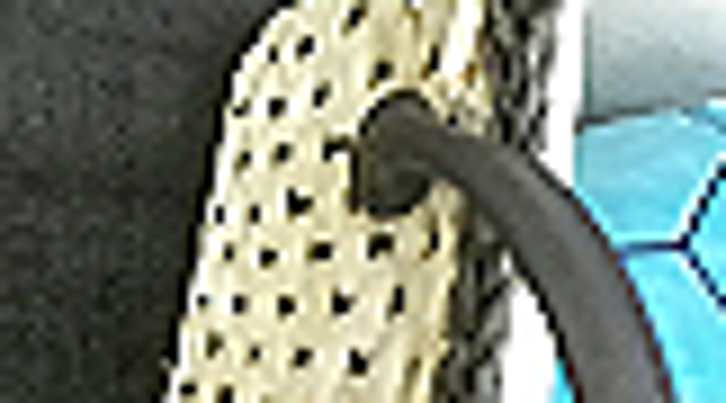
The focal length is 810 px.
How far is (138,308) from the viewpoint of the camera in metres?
0.331

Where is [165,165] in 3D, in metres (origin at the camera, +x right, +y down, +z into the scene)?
(-0.082, -0.014, 0.349)

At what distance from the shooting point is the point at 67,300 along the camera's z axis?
320 millimetres

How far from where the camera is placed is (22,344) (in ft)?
1.013

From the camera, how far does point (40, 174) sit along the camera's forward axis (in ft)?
1.070

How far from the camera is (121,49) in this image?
35.2 centimetres

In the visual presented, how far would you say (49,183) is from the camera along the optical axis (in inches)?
12.87

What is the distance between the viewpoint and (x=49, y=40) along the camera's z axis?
340 mm

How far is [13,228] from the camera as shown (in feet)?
1.041

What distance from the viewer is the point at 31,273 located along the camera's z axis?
316 mm
